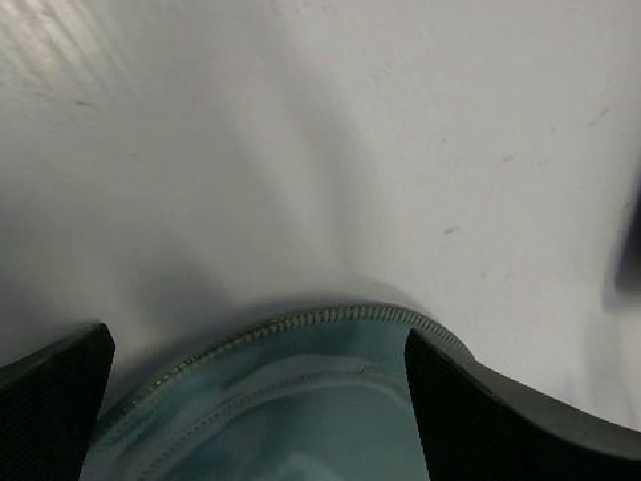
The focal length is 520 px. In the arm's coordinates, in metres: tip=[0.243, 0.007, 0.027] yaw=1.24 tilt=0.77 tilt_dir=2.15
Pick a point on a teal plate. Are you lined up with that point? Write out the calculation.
Teal plate: pixel (264, 467)
Where the gripper would land if lowered vertically: (223, 310)
Offset right in the picture ~ 0.012 m
Offset up in the picture ~ -0.059 m
Picture right, in the arm's axes = (cos(yaw), sin(yaw)) = (cos(1.24), sin(1.24)) = (0.325, 0.946)
Picture up, in the arm's axes = (-sin(yaw), cos(yaw)) = (-0.946, 0.325)
Move = offset right * picture right + offset up * picture up = 0.012 * (0.325, 0.946) + (-0.059) * (-0.946, 0.325) = (0.060, -0.008) m
Target = tip + move = (0.243, 0.007) + (0.060, -0.008) = (0.303, -0.001) m
Length of the move = sqrt(0.060**2 + (-0.008)**2) = 0.061 m
Lined up (within 0.02 m)? 0.061 >= 0.02, so no
